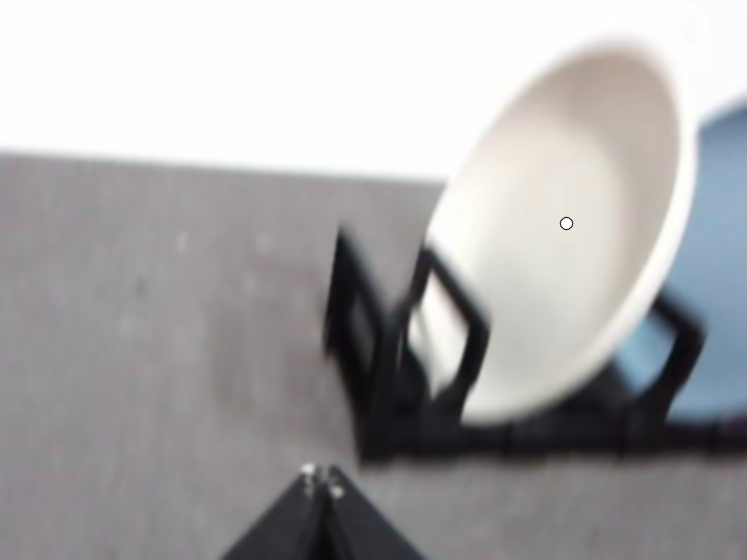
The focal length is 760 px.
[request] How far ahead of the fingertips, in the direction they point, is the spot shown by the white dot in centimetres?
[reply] 29.5 cm
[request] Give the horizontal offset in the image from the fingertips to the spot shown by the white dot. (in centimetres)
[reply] right: 13.4 cm
